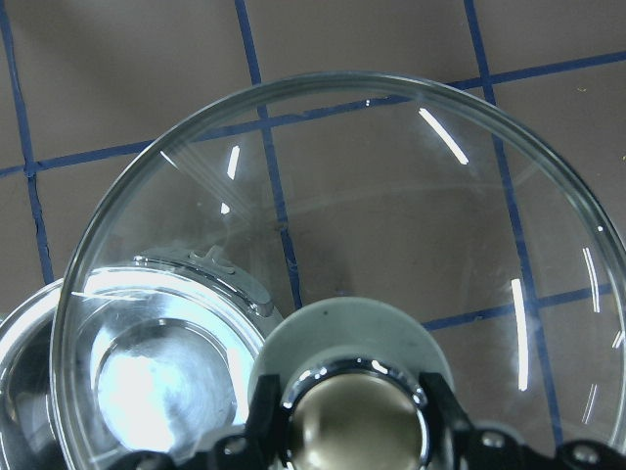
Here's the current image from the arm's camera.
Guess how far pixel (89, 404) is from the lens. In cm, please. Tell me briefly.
From the viewpoint of this photo, pixel (89, 404) is 19.8 centimetres away.
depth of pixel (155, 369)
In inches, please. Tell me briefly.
In this image, the depth of pixel (155, 369) is roughly 12.8 inches.
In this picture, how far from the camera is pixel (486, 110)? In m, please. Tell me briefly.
The estimated depth of pixel (486, 110) from the camera is 0.187 metres.
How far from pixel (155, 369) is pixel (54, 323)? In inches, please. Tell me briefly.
Pixel (155, 369) lies at a distance from pixel (54, 323) of about 5.4 inches.
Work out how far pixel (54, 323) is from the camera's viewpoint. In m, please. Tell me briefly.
Measured from the camera, pixel (54, 323) is 0.202 metres away.
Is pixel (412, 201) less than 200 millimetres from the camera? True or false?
False
